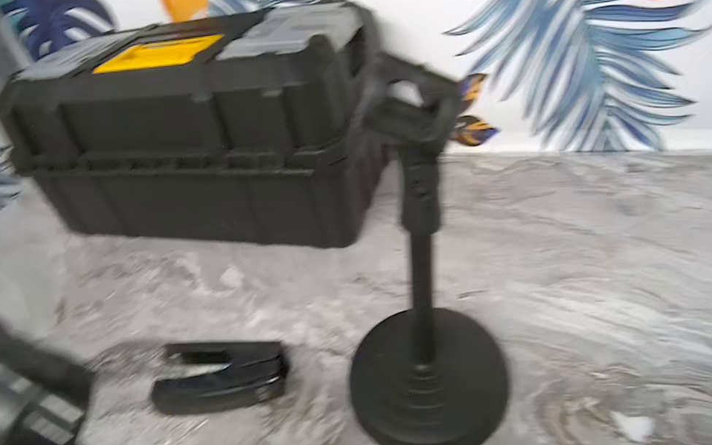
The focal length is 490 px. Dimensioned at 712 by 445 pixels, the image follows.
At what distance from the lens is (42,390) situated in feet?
0.490

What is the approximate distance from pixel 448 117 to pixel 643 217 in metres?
0.332

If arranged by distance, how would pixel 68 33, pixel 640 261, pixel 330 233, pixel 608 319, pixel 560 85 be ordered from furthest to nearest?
pixel 68 33 > pixel 560 85 > pixel 330 233 > pixel 640 261 > pixel 608 319

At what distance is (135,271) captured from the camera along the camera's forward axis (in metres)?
0.545

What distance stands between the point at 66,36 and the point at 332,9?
484mm

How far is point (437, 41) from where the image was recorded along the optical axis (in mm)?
563

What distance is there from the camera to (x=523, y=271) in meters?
0.438

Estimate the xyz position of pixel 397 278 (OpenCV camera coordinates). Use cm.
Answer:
(3.7, 4.9, 45.5)

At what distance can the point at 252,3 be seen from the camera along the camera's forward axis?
606 mm

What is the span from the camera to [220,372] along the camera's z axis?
37.3cm

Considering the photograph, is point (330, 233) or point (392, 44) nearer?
point (330, 233)

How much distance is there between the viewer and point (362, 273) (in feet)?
1.535

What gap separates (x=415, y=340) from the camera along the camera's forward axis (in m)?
0.335

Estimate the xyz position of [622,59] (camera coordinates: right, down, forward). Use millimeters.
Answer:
(279, -159, 517)

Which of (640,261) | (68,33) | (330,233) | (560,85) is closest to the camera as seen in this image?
(640,261)

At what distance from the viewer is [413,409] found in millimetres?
326

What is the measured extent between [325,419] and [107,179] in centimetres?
35.4

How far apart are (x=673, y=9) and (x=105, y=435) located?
2.035 feet

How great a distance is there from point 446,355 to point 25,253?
1.839 feet

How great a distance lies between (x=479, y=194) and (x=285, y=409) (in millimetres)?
302

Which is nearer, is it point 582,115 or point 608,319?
point 608,319

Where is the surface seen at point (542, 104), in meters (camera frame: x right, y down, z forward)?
(0.215, -0.127, 0.569)

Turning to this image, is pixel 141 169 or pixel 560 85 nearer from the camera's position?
pixel 141 169
